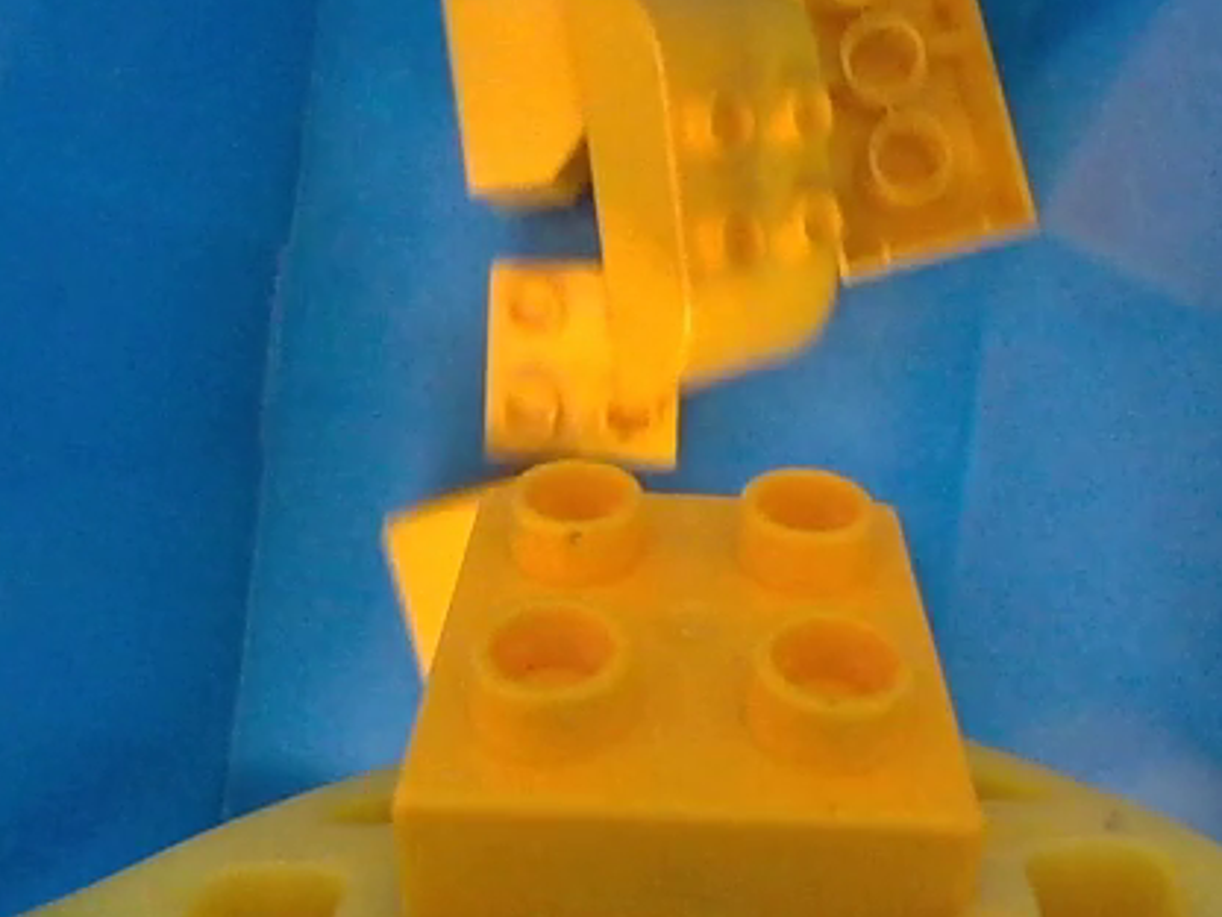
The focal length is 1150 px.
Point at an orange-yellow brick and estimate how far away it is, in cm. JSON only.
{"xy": [688, 809], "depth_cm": 6.0}
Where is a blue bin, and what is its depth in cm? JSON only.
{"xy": [101, 245], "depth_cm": 14.7}
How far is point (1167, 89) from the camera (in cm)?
13.5
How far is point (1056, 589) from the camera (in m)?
0.155
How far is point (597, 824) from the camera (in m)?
0.060
